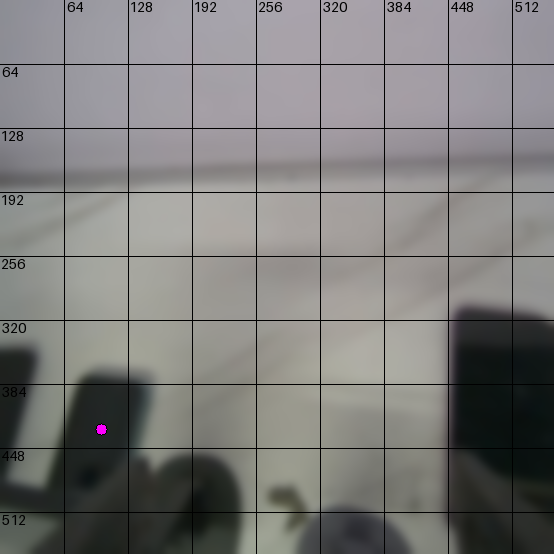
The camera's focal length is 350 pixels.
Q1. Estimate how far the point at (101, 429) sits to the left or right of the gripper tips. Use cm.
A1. 16.0 left

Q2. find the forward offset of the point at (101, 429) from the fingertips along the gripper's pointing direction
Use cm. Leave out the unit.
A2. 14.6

